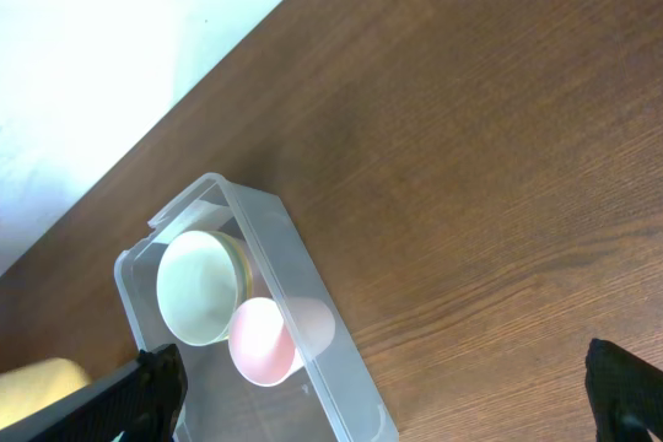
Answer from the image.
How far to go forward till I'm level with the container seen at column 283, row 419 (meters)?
Looks like 0.241 m.

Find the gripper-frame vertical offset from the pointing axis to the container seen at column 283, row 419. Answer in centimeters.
Move the gripper 31.9 cm down.

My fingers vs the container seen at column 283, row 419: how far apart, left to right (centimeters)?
From here, 10.6 cm left.

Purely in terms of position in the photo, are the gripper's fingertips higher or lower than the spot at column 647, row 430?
The gripper's fingertips are higher in the photo.

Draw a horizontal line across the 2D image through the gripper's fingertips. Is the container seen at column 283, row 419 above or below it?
The container seen at column 283, row 419 appears below the gripper's fingertips in the 2D image.

